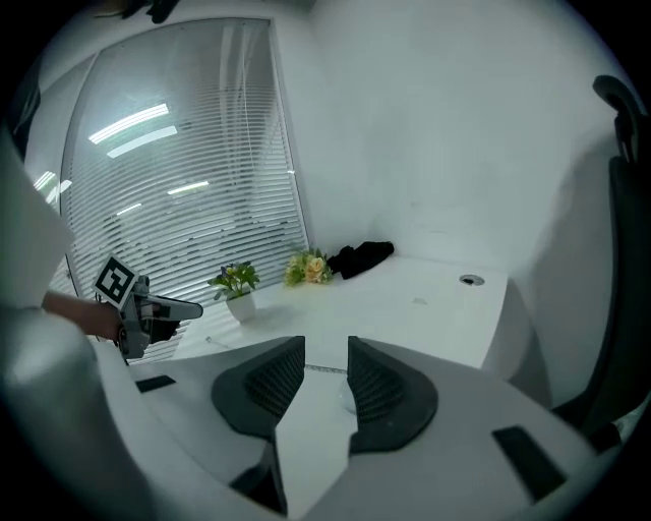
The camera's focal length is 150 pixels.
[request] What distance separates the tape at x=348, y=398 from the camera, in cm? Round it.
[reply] Approx. 14 centimetres
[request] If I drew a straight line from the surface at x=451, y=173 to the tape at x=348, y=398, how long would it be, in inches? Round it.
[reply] Approx. 23 inches
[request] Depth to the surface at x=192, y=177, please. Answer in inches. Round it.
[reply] Approx. 16 inches
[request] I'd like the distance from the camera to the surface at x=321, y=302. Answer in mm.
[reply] Approx. 383 millimetres
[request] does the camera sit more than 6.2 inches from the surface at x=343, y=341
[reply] Yes
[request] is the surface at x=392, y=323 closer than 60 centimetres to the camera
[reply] Yes
